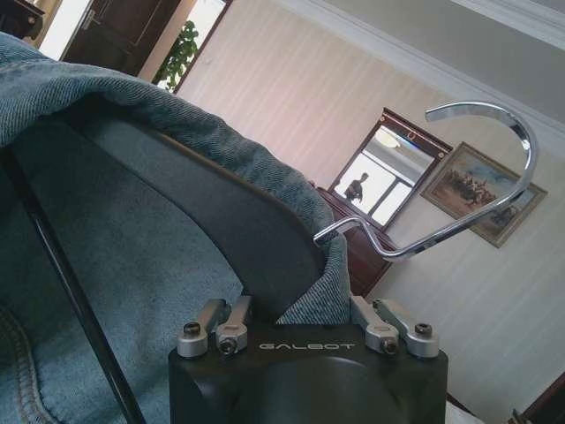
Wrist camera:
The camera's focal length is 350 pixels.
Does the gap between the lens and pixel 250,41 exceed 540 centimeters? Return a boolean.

False

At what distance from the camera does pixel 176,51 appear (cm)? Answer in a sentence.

Measured from the camera, pixel 176,51 is 507.6 centimeters away.

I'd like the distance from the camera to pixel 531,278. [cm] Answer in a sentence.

Along the camera's viewing axis, pixel 531,278 is 283.3 centimeters out.

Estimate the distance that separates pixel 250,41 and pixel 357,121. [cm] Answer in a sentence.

The distance of pixel 250,41 from pixel 357,121 is about 155.9 centimeters.

